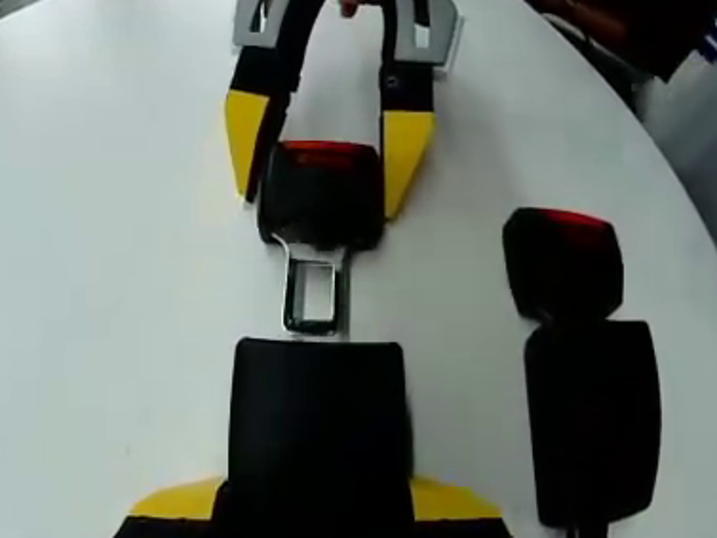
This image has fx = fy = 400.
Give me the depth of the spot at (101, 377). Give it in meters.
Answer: Estimated at 0.13 meters.
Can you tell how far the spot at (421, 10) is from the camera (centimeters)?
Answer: Around 15 centimeters.
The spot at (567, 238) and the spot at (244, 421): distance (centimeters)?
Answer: Around 14 centimeters.
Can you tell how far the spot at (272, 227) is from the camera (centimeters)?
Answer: About 16 centimeters from the camera.
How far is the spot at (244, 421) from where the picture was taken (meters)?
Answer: About 0.10 meters.
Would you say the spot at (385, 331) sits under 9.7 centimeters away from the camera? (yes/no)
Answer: no
